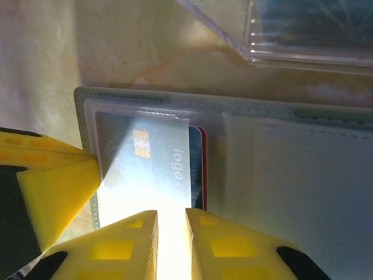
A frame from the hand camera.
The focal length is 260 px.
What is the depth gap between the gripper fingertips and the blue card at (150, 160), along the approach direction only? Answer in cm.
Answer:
roughly 1.7 centimeters
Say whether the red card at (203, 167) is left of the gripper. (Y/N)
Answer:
N
